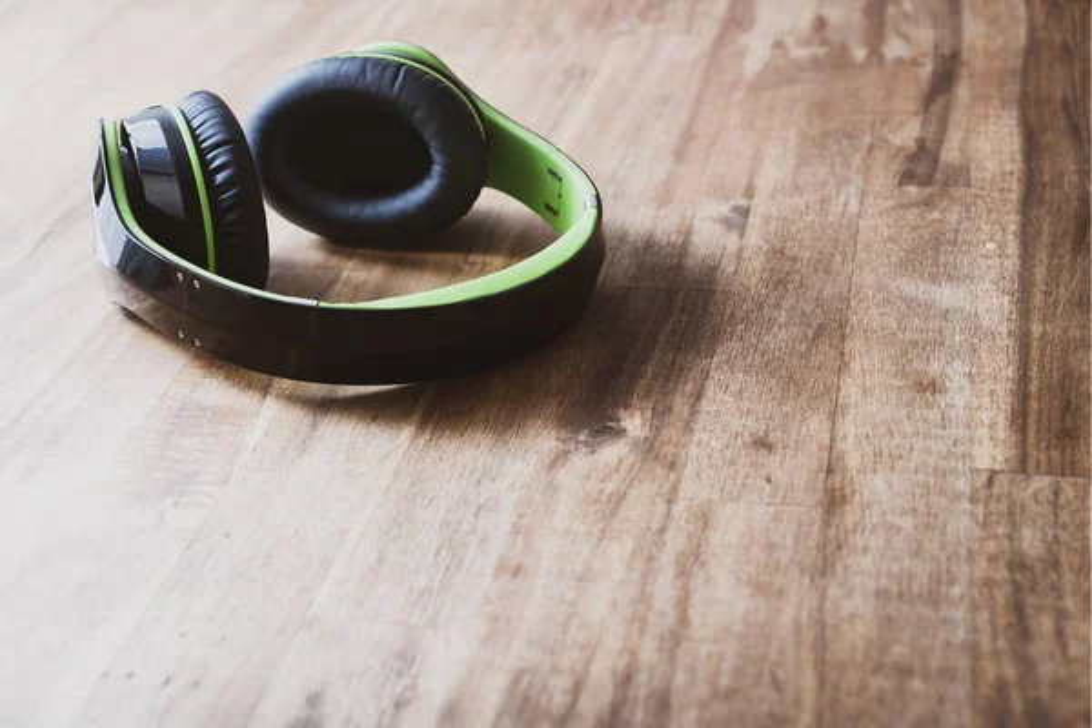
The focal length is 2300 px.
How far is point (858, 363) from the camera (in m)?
0.789
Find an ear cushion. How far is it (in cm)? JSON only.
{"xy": [368, 150], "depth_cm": 86.4}
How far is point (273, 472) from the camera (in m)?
0.751
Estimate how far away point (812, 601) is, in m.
0.690
